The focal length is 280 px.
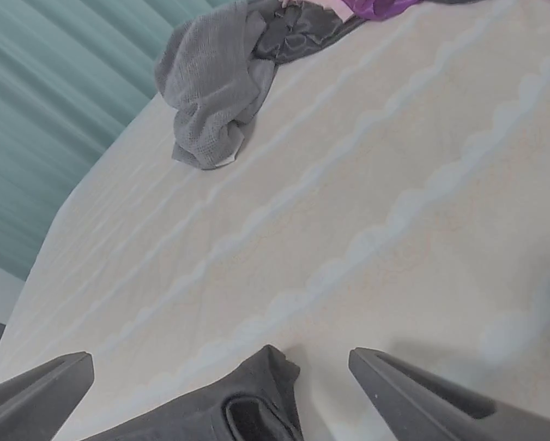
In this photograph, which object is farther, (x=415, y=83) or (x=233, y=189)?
(x=233, y=189)

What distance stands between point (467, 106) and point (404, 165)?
56 millimetres

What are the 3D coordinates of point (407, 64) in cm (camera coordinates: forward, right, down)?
(20.6, 11.1, -12.2)

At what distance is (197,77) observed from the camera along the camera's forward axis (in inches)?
11.03

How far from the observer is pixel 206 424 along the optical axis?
12.7cm

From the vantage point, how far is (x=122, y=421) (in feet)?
0.566

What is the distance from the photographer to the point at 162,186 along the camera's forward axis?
378 mm

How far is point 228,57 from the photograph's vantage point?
0.311 m

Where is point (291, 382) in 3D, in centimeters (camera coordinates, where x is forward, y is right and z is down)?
(12.6, 1.0, 7.7)

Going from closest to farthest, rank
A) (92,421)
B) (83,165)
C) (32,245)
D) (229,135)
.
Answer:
(92,421) < (229,135) < (83,165) < (32,245)

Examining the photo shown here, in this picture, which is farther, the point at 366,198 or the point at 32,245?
the point at 32,245

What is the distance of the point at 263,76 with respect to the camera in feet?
1.123

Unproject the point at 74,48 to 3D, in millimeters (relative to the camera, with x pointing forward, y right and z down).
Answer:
(1050, -965, -881)

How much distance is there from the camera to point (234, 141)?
0.968ft

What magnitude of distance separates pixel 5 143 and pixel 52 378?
1.982 metres

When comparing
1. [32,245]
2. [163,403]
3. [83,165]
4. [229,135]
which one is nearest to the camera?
[163,403]

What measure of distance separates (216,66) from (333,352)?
1.001ft

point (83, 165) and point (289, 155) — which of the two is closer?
point (289, 155)

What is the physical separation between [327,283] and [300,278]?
19mm

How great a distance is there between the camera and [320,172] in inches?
7.96

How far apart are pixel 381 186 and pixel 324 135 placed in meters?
0.078

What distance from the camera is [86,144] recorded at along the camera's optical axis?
1.395 meters

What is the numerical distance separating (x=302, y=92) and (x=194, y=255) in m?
0.196
